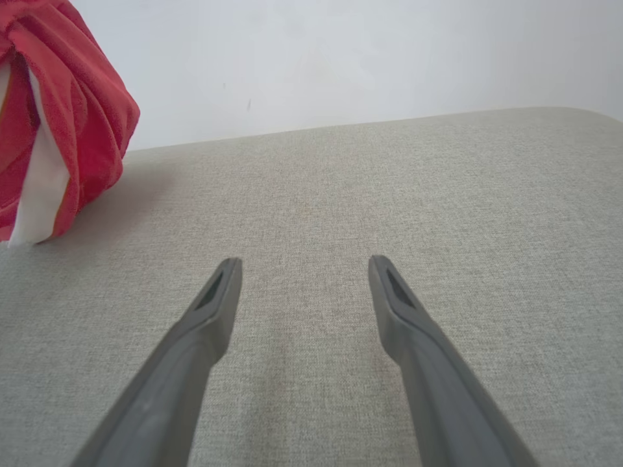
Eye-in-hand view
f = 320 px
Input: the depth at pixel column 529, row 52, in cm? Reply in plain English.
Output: The image puts pixel column 529, row 52 at a depth of 52.0cm.
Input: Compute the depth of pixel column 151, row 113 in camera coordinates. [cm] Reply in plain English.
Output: From the lens, pixel column 151, row 113 is about 61.1cm away.
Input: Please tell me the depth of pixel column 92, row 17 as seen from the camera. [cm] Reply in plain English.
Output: Looking through the camera, pixel column 92, row 17 is about 52.6cm away.
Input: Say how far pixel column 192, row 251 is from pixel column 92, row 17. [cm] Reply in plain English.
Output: Pixel column 192, row 251 and pixel column 92, row 17 are 54.0cm apart.
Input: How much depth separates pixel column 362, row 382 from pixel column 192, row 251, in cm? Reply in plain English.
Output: From the viewpoint, pixel column 192, row 251 is farther than pixel column 362, row 382 by approximately 8.1cm.
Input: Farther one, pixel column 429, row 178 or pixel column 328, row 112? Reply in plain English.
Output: Given pixel column 429, row 178 and pixel column 328, row 112, the farther one from the lens is pixel column 328, row 112.
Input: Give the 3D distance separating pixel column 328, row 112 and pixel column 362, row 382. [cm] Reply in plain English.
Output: The actual distance between pixel column 328, row 112 and pixel column 362, row 382 is close to 53.8cm.
